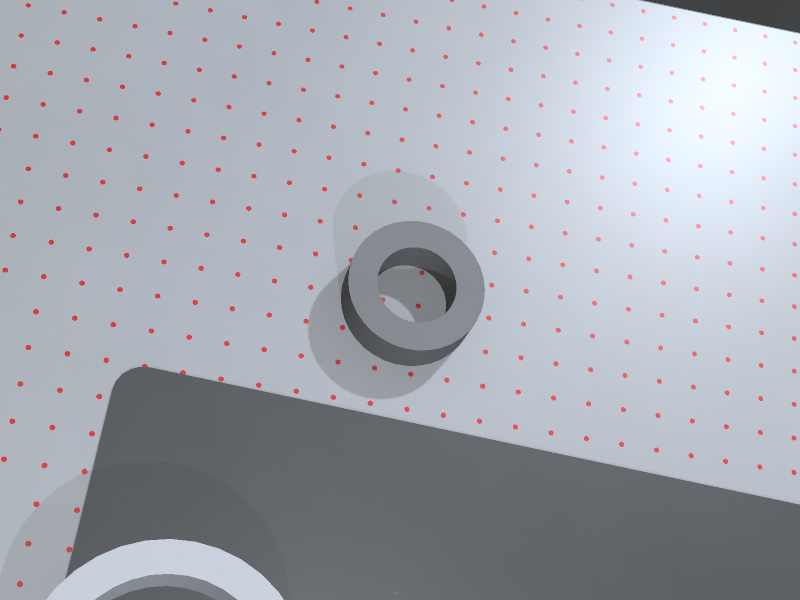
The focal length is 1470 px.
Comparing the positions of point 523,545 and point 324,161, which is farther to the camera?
point 324,161

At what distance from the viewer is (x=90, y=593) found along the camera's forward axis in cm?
50.7

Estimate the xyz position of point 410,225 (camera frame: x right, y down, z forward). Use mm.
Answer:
(4, -30, 588)

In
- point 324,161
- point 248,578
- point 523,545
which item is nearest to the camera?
point 248,578

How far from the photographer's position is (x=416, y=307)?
59.6 cm

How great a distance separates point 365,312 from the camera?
0.571 metres

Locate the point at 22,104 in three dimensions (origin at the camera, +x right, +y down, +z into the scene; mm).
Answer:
(-153, -79, 595)

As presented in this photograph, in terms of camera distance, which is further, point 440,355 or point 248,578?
point 440,355

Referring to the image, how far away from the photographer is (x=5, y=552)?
531mm

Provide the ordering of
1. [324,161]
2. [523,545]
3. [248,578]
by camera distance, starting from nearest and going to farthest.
[248,578] < [523,545] < [324,161]

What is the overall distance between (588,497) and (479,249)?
0.367 feet

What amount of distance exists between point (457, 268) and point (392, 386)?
0.054m

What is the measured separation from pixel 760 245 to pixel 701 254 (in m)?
0.028

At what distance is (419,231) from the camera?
588 mm

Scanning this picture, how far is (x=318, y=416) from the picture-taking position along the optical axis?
22.48 inches

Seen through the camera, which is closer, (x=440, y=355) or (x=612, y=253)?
(x=440, y=355)

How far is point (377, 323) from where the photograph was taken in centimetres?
57.0

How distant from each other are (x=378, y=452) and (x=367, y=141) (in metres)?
0.135

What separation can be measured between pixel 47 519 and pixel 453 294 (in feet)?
0.585

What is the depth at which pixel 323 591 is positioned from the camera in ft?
1.795

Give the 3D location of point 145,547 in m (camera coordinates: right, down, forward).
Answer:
(-0.090, 0.087, 0.516)

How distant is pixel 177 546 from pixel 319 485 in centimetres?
6.6

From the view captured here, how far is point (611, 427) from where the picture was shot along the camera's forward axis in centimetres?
59.4
